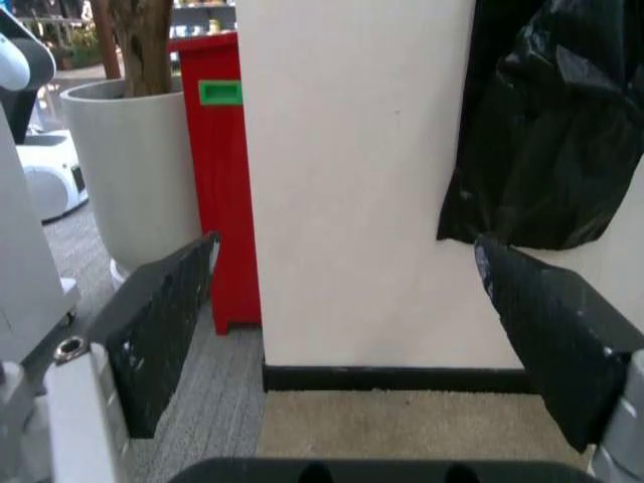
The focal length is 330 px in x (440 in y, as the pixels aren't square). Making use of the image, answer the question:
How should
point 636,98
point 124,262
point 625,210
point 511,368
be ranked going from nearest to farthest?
point 636,98
point 625,210
point 511,368
point 124,262

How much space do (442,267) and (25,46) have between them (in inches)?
71.35

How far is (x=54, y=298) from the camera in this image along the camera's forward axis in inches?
35.19

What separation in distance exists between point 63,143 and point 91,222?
374 millimetres

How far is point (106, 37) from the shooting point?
115.4 centimetres

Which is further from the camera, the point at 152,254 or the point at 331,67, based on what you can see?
the point at 152,254

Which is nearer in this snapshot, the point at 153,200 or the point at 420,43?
the point at 420,43

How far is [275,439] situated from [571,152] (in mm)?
696

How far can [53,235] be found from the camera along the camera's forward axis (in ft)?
4.577

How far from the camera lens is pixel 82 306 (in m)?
1.046

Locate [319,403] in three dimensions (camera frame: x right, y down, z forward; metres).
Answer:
(-0.002, 0.282, 0.762)

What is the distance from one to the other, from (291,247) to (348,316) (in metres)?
0.178

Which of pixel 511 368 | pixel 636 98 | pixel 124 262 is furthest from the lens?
pixel 124 262

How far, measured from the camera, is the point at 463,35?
53.5 cm

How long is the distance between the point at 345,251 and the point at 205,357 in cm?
47.0

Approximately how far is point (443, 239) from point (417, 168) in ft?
0.423

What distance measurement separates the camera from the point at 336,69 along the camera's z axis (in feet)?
1.841

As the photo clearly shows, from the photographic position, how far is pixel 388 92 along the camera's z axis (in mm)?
569

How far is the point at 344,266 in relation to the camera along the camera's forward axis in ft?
2.251

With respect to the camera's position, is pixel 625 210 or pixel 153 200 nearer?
pixel 625 210

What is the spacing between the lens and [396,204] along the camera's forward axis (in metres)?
0.637

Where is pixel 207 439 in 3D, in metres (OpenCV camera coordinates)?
(-0.250, 0.326, 0.714)

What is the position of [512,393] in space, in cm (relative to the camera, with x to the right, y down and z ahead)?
(45.7, 26.9, 76.5)
